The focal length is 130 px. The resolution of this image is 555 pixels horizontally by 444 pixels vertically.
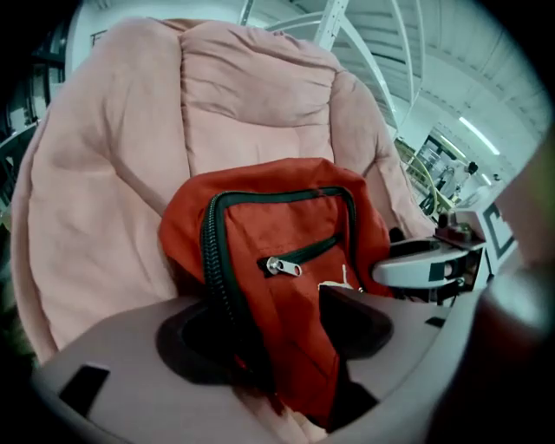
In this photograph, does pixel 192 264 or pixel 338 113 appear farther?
pixel 338 113

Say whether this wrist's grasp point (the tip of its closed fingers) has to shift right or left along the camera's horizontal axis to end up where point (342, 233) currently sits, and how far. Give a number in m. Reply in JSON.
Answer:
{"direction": "right", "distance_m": 0.067}

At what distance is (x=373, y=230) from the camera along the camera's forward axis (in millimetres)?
133

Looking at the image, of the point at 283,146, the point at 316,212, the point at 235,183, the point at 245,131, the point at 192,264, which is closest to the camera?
the point at 192,264

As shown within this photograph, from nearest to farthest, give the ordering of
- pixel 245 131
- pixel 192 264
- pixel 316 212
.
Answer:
1. pixel 192 264
2. pixel 316 212
3. pixel 245 131

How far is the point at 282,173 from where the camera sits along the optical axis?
11.7cm

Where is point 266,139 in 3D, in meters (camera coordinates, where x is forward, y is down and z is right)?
(0.231, -0.163, -0.022)

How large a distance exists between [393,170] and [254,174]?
0.366m

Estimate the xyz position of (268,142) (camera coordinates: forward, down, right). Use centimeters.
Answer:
(23.3, -15.6, -1.9)

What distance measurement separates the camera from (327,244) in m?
0.133

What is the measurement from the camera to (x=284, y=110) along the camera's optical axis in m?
0.214

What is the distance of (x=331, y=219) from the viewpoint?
136 mm

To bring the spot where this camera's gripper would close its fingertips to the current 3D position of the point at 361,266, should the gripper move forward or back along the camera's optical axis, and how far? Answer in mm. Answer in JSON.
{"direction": "forward", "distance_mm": 28}

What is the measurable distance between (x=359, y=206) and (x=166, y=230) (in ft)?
0.636

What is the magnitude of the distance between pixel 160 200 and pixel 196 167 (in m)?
0.080

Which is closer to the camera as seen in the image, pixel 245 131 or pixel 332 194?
pixel 332 194

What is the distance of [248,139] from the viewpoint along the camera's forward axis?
8.22 inches

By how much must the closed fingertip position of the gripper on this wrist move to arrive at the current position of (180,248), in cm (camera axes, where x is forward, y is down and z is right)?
(-2.6, -3.4, -8.1)

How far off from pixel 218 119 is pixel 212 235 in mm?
203

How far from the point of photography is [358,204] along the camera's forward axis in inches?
5.57

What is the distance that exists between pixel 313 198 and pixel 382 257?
0.368 feet

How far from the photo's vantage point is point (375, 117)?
24.9 centimetres

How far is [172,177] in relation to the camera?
123 mm

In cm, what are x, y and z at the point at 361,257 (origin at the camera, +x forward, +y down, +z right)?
(13.8, 4.2, 9.9)

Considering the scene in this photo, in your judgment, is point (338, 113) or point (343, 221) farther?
point (338, 113)

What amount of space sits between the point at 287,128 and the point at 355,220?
243 mm

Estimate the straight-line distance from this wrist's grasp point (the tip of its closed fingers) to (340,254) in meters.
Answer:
0.070
